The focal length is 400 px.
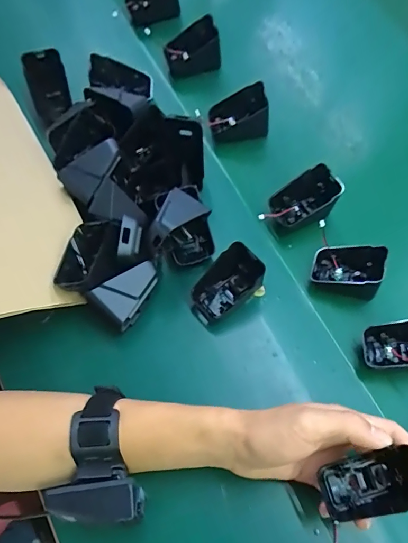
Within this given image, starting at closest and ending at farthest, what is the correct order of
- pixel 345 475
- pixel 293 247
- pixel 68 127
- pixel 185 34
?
pixel 345 475
pixel 293 247
pixel 68 127
pixel 185 34

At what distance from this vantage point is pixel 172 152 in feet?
1.57

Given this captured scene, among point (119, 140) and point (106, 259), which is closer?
point (106, 259)

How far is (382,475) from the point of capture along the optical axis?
262mm

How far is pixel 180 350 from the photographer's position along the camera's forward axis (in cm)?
38.7

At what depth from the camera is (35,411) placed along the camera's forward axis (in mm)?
289

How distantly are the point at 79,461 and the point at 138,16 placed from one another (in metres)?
0.59

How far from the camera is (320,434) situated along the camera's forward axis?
241 mm

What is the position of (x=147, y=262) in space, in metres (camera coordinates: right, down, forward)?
(-0.050, 0.001, 0.380)

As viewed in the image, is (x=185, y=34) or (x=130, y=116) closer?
(x=130, y=116)

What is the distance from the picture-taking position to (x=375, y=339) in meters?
0.37

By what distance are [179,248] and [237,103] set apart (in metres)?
0.20

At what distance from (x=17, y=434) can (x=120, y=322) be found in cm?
13.2

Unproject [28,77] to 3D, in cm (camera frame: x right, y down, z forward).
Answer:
(-19.8, -20.0, 55.7)

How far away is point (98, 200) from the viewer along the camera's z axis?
1.434 feet

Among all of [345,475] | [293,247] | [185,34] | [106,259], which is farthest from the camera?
[185,34]

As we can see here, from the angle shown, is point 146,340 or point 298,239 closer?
point 146,340

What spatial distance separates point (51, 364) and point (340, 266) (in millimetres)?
303

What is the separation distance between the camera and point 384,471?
0.26 m

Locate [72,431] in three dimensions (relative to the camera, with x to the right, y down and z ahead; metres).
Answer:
(-0.096, 0.118, 0.273)

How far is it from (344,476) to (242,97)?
0.42 metres

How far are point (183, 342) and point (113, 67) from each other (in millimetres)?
340

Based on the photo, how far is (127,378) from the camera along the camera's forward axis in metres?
0.38
